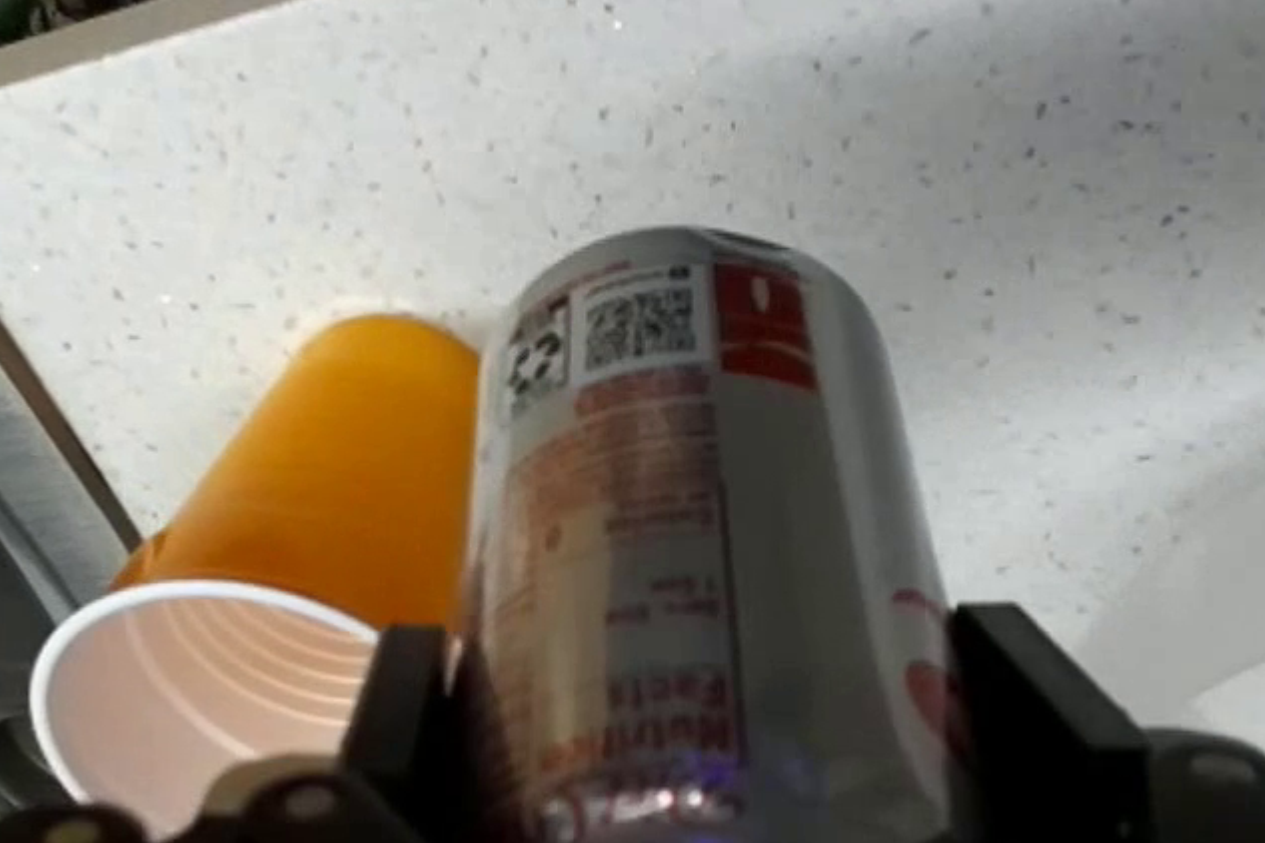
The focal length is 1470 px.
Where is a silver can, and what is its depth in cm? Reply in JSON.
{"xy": [720, 728], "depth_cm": 13.5}
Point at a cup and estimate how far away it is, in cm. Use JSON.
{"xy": [196, 674], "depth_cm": 31.2}
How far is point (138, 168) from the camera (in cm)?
34.6
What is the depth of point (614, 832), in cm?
13.0
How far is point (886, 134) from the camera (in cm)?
30.2
